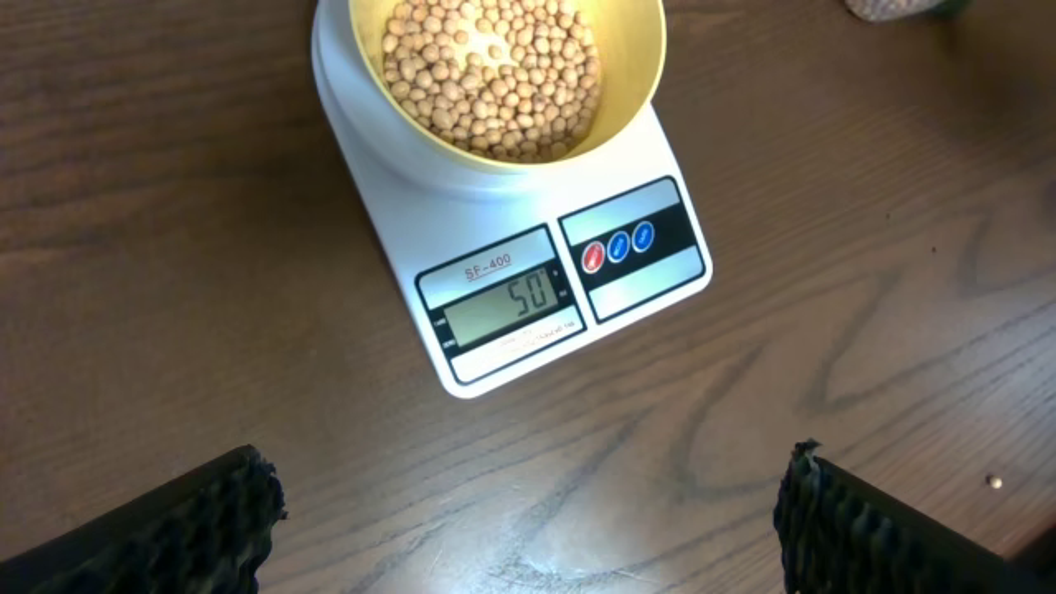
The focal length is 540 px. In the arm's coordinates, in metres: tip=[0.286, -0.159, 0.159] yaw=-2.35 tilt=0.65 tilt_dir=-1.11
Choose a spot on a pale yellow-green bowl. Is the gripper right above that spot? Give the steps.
Pale yellow-green bowl: at (632, 75)
Spot straight below the gripper: (447, 419)
Error right in the picture ~ 0.065 m
Error up in the picture ~ 0.145 m
Picture right, in the arm's axes = (cos(yaw), sin(yaw)) = (cos(-2.35), sin(-2.35)) = (-0.703, -0.711)
Picture up, in the arm's axes = (-sin(yaw), cos(yaw)) = (0.711, -0.703)
Move = error right * picture right + error up * picture up = 0.065 * (-0.703, -0.711) + 0.145 * (0.711, -0.703) = (0.057, -0.148) m
Goal = tip + move = (0.286, -0.159) + (0.057, -0.148) = (0.343, -0.307) m
Distance to move = sqrt(0.057**2 + (-0.148)**2) = 0.159 m
Lined up (within 0.02 m)? 0.159 >= 0.02, so no
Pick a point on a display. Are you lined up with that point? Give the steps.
Display: at (502, 304)
Spot straight below the gripper: (447, 419)
Error right in the picture ~ 0.022 m
Error up in the picture ~ 0.053 m
Picture right, in the arm's axes = (cos(yaw), sin(yaw)) = (cos(-2.35), sin(-2.35)) = (-0.703, -0.711)
Picture up, in the arm's axes = (-sin(yaw), cos(yaw)) = (0.711, -0.703)
Move = error right * picture right + error up * picture up = 0.022 * (-0.703, -0.711) + 0.053 * (0.711, -0.703) = (0.022, -0.053) m
Goal = tip + move = (0.286, -0.159) + (0.022, -0.053) = (0.308, -0.212) m
Distance to move = sqrt(0.022**2 + (-0.053)**2) = 0.057 m
Lined up (within 0.02 m)? 0.057 >= 0.02, so no
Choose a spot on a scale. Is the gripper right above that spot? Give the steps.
Scale: at (561, 282)
Spot straight below the gripper: (447, 419)
Error right in the picture ~ 0.051 m
Error up in the picture ~ 0.065 m
Picture right, in the arm's axes = (cos(yaw), sin(yaw)) = (cos(-2.35), sin(-2.35)) = (-0.703, -0.711)
Picture up, in the arm's axes = (-sin(yaw), cos(yaw)) = (0.711, -0.703)
Move = error right * picture right + error up * picture up = 0.051 * (-0.703, -0.711) + 0.065 * (0.711, -0.703) = (0.010, -0.082) m
Goal = tip + move = (0.286, -0.159) + (0.010, -0.082) = (0.296, -0.241) m
Distance to move = sqrt(0.010**2 + (-0.082)**2) = 0.083 m
Lined up (within 0.02 m)? 0.083 >= 0.02, so no
